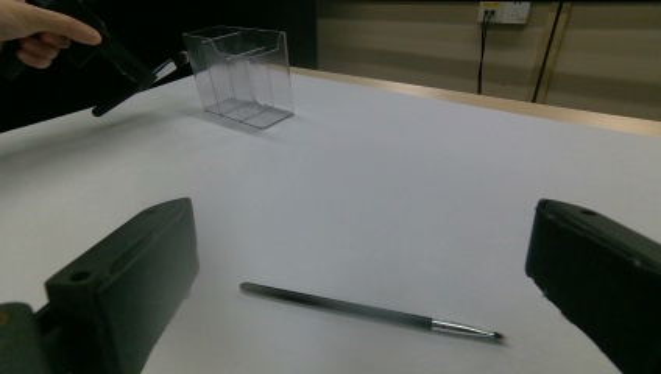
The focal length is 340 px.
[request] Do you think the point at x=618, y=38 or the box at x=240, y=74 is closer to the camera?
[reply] the box at x=240, y=74
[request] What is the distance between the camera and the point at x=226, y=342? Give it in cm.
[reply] 18.3 cm
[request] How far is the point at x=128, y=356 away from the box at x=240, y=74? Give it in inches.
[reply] 14.2 in
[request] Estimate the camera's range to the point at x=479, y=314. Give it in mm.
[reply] 187 mm
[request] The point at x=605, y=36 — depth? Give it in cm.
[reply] 114.3 cm
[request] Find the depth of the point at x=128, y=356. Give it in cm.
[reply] 5.9 cm
